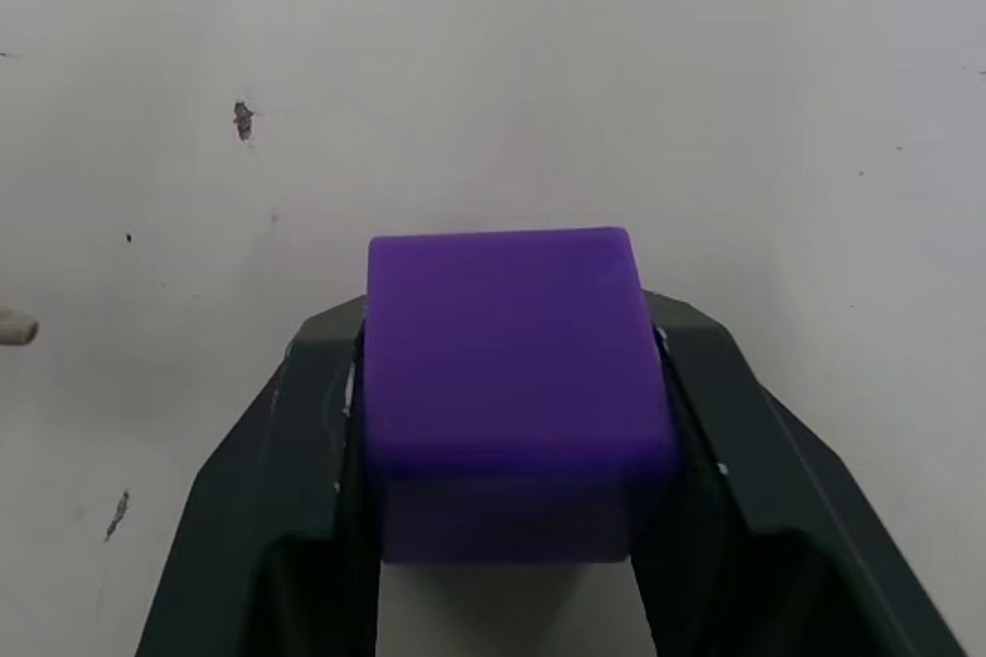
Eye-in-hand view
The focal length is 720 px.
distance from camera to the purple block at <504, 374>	7 centimeters
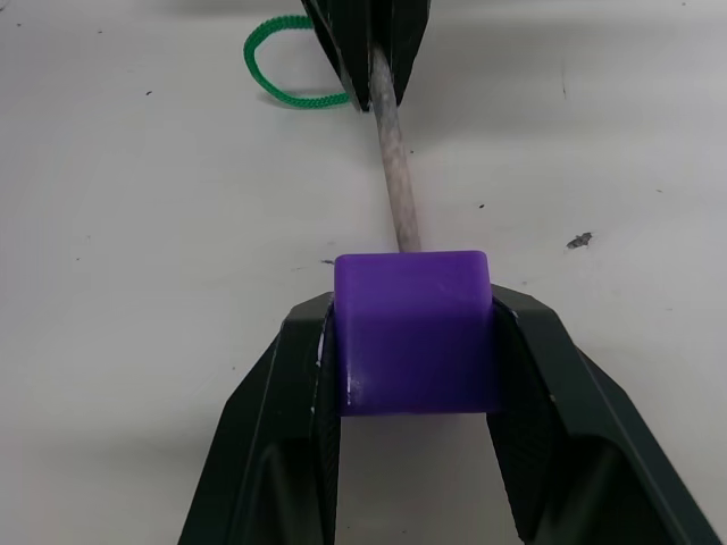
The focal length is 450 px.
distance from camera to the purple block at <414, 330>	8 centimeters
